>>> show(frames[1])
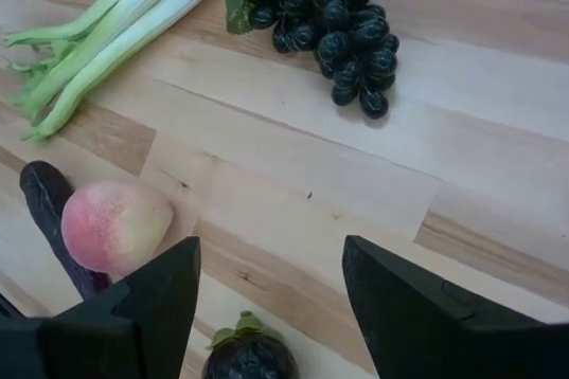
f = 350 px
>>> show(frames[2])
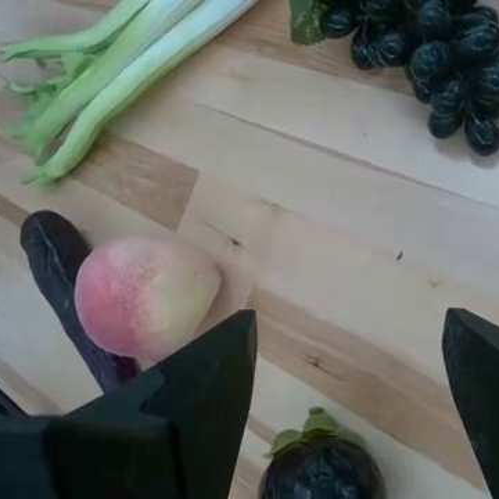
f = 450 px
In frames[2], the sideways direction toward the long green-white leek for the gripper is left.
